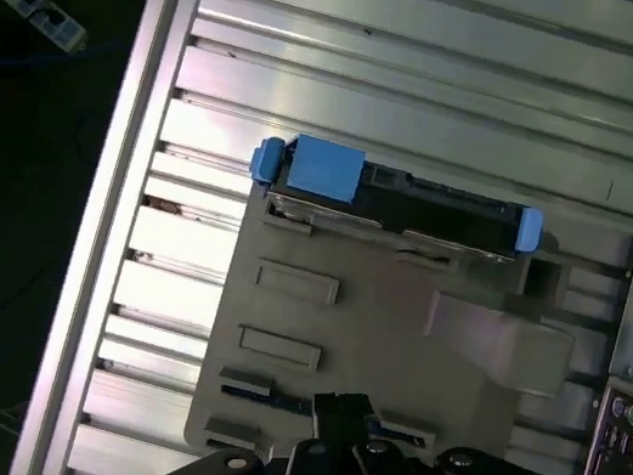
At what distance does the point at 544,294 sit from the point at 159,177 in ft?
0.887

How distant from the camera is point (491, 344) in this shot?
0.210 metres

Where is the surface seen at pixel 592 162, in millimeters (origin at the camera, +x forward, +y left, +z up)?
(347, -198, 54)

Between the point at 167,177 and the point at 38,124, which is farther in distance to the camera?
the point at 38,124

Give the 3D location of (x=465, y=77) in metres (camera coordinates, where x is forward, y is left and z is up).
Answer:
(0.346, -0.107, 0.115)

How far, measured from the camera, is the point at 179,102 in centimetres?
34.0

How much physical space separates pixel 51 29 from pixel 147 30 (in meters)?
1.011

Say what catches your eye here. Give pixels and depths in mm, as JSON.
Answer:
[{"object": "disk", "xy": [431, 208], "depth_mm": 187}, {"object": "white power strip", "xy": [40, 10], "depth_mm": 1129}, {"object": "grey fixture", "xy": [371, 312], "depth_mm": 332}]

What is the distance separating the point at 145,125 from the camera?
33.9 centimetres

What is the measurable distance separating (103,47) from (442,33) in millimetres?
1058

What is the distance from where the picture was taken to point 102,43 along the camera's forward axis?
115.2cm

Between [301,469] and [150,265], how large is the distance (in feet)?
0.866

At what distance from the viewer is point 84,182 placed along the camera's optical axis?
1.148 m

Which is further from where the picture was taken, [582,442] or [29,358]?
[29,358]

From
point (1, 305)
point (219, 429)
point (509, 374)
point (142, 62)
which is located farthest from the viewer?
point (1, 305)

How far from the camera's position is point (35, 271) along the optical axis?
114.5cm

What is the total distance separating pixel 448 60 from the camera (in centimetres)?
34.7

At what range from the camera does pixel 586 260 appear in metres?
0.347
